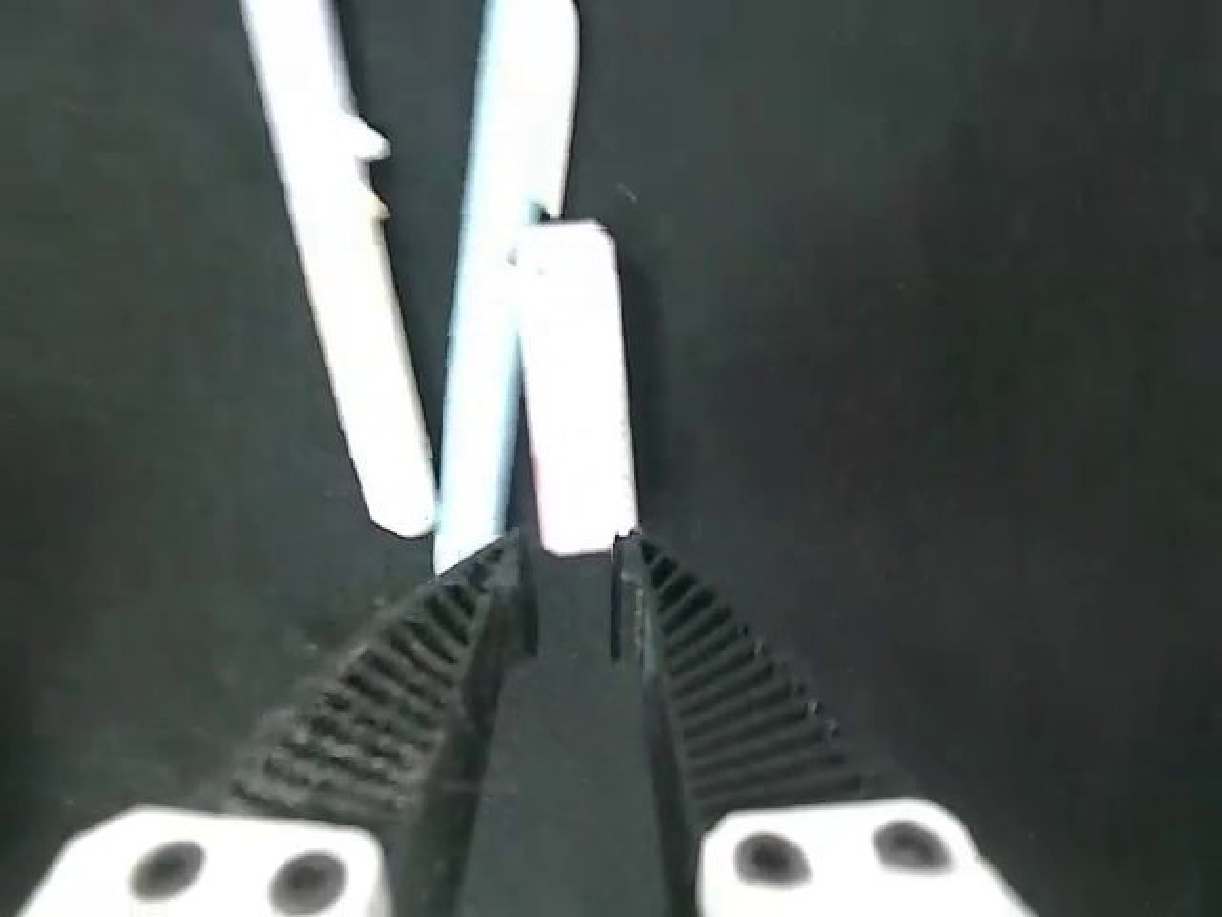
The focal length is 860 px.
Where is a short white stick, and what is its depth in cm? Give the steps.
Position in the image: (577, 381)
Opposite edges: (561, 223), (590, 552)
Apparent span = √((590 − 561)² + (552 − 223)²) = 330 px
True span ≈ 6.0 cm
Depth = focal length × true span ÷ apparent span = 860 × 6.0 ÷ 330 = 15.6 cm
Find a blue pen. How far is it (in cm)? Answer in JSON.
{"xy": [499, 249], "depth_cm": 16.3}
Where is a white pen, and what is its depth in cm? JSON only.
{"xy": [342, 287], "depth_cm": 16.5}
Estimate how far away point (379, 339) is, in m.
0.165
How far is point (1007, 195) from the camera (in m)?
0.172
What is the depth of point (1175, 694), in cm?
17.5
